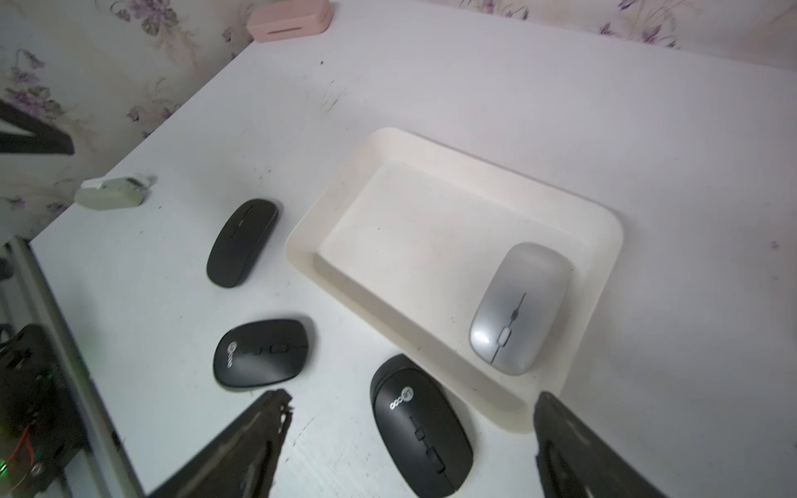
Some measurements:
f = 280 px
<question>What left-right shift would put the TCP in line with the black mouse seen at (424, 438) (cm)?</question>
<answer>1.7 centimeters to the right</answer>
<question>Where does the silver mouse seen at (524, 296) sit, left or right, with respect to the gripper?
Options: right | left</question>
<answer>right</answer>
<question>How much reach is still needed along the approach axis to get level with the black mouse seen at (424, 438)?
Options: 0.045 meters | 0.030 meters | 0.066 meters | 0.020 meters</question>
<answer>0.066 meters</answer>
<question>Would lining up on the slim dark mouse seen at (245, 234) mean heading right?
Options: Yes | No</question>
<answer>No</answer>
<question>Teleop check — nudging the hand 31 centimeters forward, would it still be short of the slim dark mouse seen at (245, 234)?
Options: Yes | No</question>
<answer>No</answer>
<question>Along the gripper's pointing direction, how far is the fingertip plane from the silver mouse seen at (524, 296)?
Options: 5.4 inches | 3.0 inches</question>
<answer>5.4 inches</answer>
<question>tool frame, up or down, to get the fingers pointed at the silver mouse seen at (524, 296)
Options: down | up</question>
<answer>down</answer>
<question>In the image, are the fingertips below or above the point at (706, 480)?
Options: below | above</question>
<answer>above</answer>
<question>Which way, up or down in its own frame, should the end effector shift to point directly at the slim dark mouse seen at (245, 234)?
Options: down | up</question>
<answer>down</answer>
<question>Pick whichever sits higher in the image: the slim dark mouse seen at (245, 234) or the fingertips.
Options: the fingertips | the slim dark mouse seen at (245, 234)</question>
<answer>the slim dark mouse seen at (245, 234)</answer>
